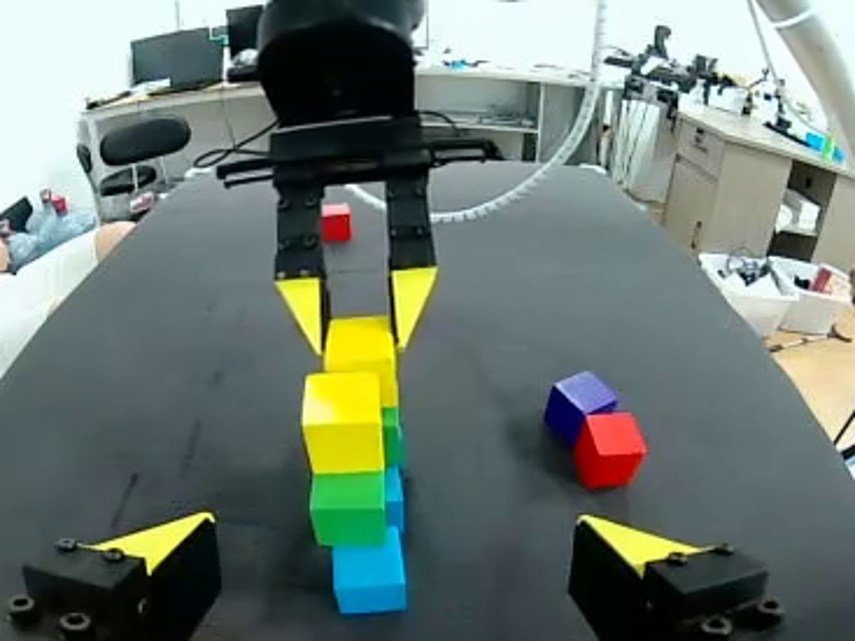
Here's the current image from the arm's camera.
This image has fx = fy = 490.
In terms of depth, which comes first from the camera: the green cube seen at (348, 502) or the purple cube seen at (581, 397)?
That's the green cube.
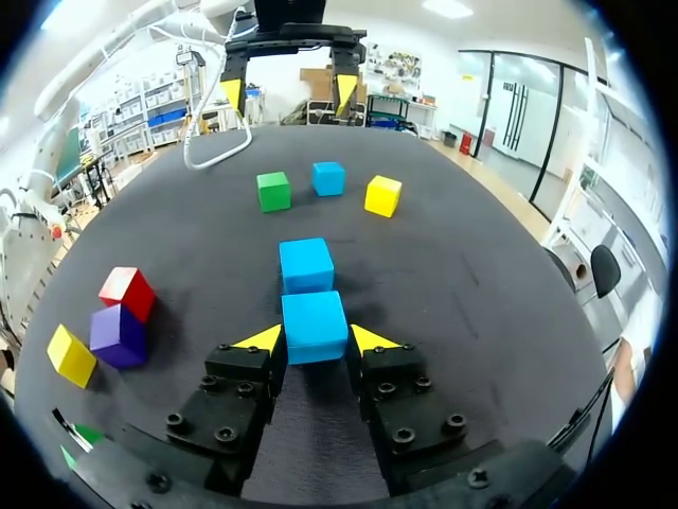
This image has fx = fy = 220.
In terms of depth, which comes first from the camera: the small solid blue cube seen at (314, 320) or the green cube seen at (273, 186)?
That's the small solid blue cube.
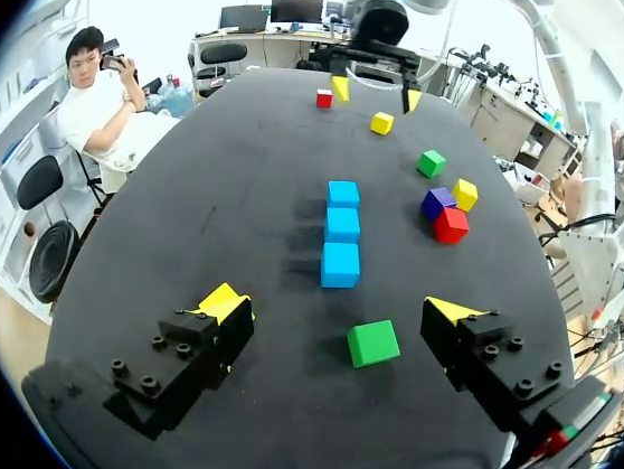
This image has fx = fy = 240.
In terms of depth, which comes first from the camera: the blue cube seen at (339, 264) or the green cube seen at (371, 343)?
That's the green cube.
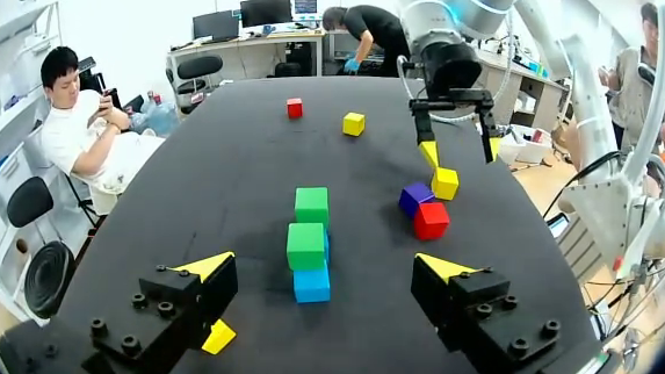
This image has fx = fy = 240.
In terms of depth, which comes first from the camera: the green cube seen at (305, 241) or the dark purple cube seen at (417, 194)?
That's the green cube.
